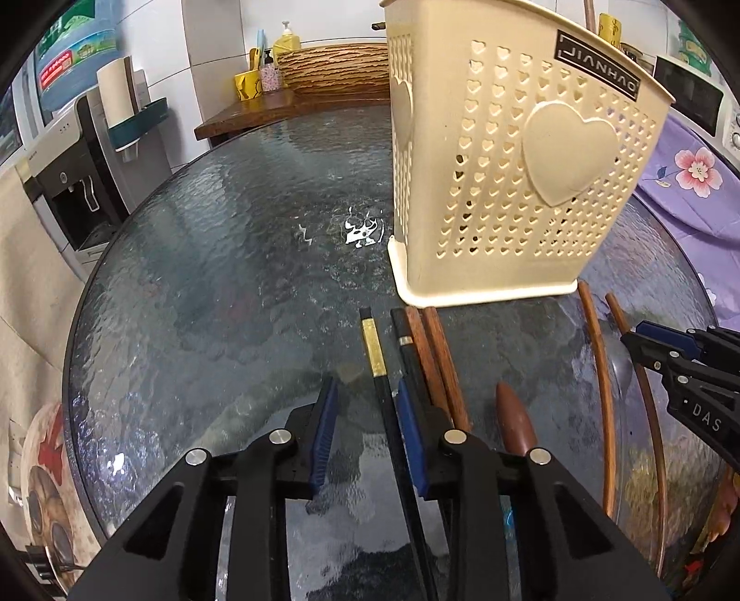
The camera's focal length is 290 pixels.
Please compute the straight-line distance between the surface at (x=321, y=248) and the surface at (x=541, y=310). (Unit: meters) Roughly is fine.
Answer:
0.15 meters.
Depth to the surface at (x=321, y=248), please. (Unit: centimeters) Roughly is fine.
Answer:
19 centimeters.
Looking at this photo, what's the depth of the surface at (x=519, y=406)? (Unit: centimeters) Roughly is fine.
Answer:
11 centimeters.
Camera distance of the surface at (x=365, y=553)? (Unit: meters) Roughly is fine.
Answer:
0.09 meters.
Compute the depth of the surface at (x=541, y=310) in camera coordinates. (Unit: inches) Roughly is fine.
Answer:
6 inches.
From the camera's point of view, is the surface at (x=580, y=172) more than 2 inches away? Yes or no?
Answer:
Yes.
